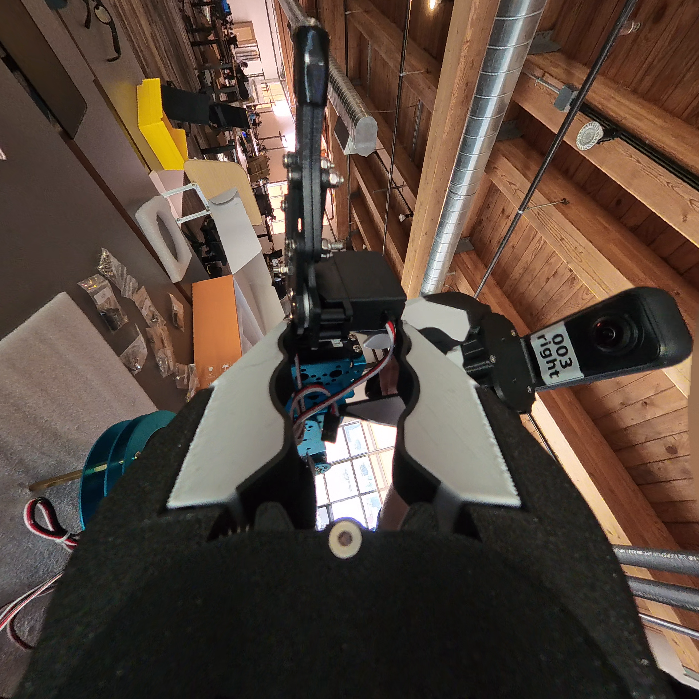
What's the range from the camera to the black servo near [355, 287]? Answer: Roughly 13.0 centimeters from the viewpoint.
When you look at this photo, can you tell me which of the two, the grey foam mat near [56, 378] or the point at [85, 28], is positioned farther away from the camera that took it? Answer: The point at [85, 28] is farther.
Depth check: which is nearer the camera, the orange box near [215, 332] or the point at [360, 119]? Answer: The nearer one is the orange box near [215, 332].
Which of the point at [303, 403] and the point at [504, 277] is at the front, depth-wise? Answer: The point at [303, 403] is the nearer one.
